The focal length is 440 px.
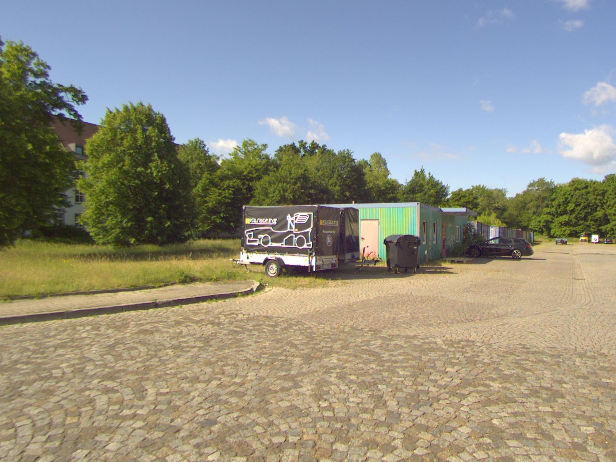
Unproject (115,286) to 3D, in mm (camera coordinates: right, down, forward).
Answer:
(-4626, 1289, 10907)

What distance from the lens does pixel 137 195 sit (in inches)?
1542

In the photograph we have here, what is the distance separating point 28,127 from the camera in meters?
24.9

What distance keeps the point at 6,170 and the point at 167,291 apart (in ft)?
59.0

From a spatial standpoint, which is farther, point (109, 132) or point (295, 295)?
point (109, 132)

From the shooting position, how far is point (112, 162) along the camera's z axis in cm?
3929

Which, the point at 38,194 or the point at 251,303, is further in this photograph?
the point at 38,194

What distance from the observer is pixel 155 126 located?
3937cm

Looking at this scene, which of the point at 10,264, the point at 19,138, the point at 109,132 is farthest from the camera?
the point at 109,132

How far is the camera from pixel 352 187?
61199 mm

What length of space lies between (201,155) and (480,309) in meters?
61.0

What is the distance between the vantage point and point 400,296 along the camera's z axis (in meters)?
10.2

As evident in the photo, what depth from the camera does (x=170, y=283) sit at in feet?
39.0

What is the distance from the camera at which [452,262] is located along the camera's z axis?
20.6m

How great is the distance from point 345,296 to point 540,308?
4131mm

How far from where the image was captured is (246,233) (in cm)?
1567

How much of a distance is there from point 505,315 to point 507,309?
26.8 inches

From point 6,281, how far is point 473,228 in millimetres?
30635

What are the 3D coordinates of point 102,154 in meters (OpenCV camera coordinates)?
(-16.49, -5.87, 36.40)

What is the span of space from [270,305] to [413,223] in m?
14.3

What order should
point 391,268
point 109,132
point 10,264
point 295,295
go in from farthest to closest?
point 109,132, point 391,268, point 10,264, point 295,295

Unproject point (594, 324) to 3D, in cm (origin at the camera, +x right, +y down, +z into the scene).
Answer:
(478, 151, 713)

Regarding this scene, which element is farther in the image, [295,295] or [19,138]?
[19,138]
